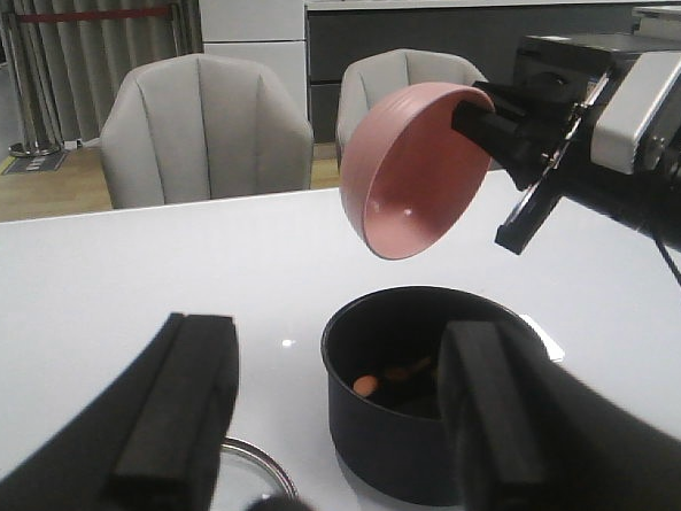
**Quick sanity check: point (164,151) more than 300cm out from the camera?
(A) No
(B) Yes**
A

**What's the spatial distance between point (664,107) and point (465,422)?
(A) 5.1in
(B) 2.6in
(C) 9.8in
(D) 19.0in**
C

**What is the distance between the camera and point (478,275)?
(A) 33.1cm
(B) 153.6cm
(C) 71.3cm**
C

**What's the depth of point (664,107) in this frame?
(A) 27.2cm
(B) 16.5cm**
A

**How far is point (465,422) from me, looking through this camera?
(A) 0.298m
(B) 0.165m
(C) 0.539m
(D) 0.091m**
D

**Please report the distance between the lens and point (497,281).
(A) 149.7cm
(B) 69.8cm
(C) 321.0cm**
B

